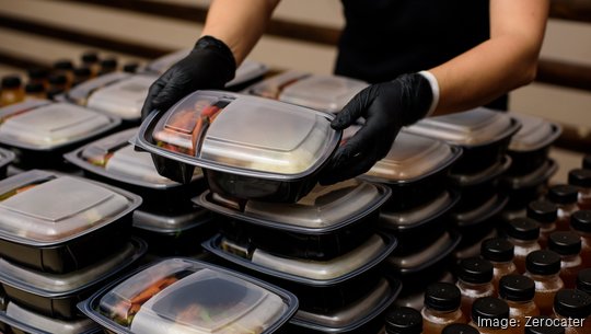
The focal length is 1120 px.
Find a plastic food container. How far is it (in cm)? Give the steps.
Location: (240, 144)
Edge pixels: (139, 133), (332, 152)
Size in pixels = sqrt((332 - 139)^2 + (152 - 133)^2) = 194 px
Actual size ≈ 21.5 cm
Distance = focal length * actual size / size in pixels = 1120 * 21.5 / 194 = 124.1 cm
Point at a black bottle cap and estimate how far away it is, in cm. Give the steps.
Location: (404, 321)
Edge pixels: (385, 321), (421, 321)
Size in pixels = 421 - 385 = 36 px
Actual size ≈ 3.8 cm
Distance = focal length * actual size / size in pixels = 1120 * 3.8 / 36 = 118.2 cm
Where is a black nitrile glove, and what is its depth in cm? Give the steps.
Location: (377, 124)
Edge pixels: (321, 183), (421, 76)
Size in pixels = sqrt((421 - 321)^2 + (183 - 76)^2) = 146 px
Actual size ≈ 16.9 cm
Distance = focal length * actual size / size in pixels = 1120 * 16.9 / 146 = 129.6 cm
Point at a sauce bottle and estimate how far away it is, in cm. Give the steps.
Location: (544, 278)
Edge pixels: (543, 250), (547, 314)
Size in pixels = sqrt((547 - 543)^2 + (314 - 250)^2) = 64 px
Actual size ≈ 7.4 cm
Distance = focal length * actual size / size in pixels = 1120 * 7.4 / 64 = 129.5 cm
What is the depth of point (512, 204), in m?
1.526
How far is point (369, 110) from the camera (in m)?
1.283
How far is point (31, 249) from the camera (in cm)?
122.1
